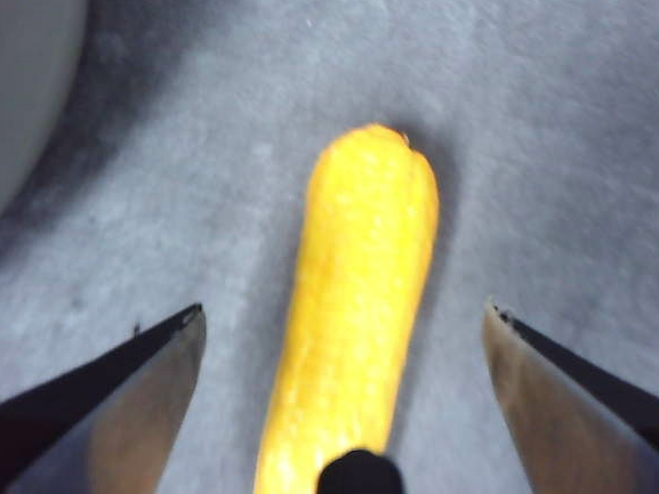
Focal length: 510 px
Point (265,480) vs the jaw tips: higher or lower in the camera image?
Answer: lower
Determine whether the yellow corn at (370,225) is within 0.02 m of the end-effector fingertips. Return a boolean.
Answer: false
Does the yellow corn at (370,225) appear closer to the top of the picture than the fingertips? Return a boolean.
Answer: true
